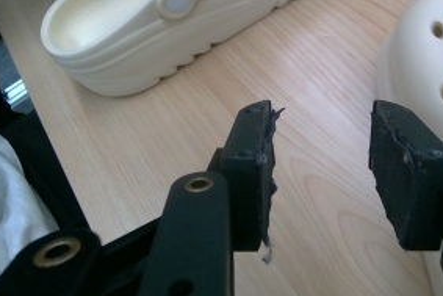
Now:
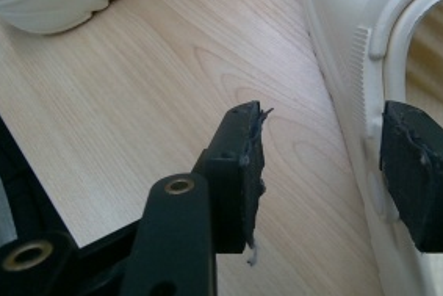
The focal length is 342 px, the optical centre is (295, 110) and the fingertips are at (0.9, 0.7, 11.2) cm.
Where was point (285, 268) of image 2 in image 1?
out of view
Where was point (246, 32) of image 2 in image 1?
[315, 114]
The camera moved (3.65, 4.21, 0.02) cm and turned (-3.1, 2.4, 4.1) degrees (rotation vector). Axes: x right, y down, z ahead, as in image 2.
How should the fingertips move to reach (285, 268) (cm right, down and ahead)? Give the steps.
Match in image 1: out of view, so can't triangulate
Estimated depth ≈ 17.0 cm
Right of the camera = (x − centre x) × depth ÷ focal length = (285 − 295) × 17.0 ÷ 342 = -0.5 cm
Down from the camera = (y − centre y) × depth ÷ focal length = (268 − 110) × 17.0 ÷ 342 = 7.9 cm
From the fingertips = (right, down, depth) − fingertips = (-0.5, 7.9, 17.0) − (0.9, 0.7, 11.2) = (-1.4, 7.2, 5.8) cm
If I closed now, would that point be between the fingertips? no
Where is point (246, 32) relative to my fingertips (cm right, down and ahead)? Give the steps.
Match in image 1: (315, 114)
Lens distortion: small
Without the rotation = (315, 114) rotated by (3.1, -2.4, -4.1) degrees = (300, 95)
Disparity in y = 95 − 32 = 63 px
Pixels from centre = 95 − 110 = -15 px
Depth = (focal length × move down − pixels from centre × move ahead) ÷ disparity = (342 × 4.21 − (-15) × 0.02) ÷ 63 = (1439.82 − (-0.3)) ÷ 63 = 1440.12 ÷ 63 = 22.9 cm
Right of the camera = (x − centre x) × depth ÷ focal length = (246 − 295) × 22.9 ÷ 342 = -3.3 cm
Down from the camera = (y − centre y) × depth ÷ focal length = (32 − 110) × 22.9 ÷ 342 = -5.2 cm
From the fingertips = (right, down, depth) − fingertips = (-3.3, -5.2, 22.9) − (0.9, 0.7, 11.2) = (-4.2, -5.9, 11.7) cm
If I closed now, would that point be between the fingertips? no
